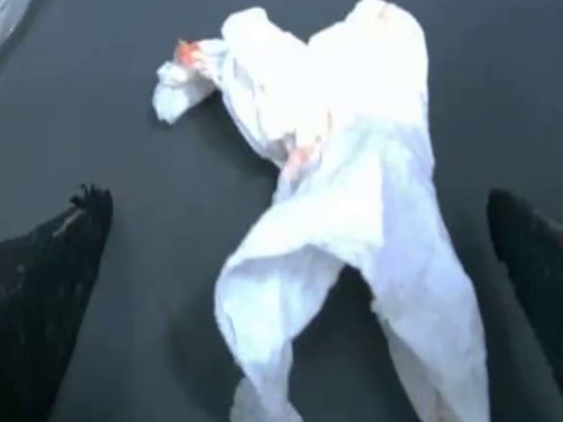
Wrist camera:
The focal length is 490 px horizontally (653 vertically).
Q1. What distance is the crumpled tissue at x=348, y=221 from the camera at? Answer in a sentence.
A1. The z-distance from the camera to the crumpled tissue at x=348, y=221 is 8.8 cm.

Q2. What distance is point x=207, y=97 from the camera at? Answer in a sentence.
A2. The z-distance from the camera to point x=207, y=97 is 14.5 cm.

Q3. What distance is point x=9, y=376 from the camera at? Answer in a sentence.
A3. The z-distance from the camera to point x=9, y=376 is 8.1 cm.

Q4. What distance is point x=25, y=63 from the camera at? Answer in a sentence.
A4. The z-distance from the camera to point x=25, y=63 is 14.3 cm.

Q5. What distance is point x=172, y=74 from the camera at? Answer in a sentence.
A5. The z-distance from the camera to point x=172, y=74 is 13.3 cm.

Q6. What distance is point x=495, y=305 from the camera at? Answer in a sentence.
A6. The z-distance from the camera to point x=495, y=305 is 12.6 cm.

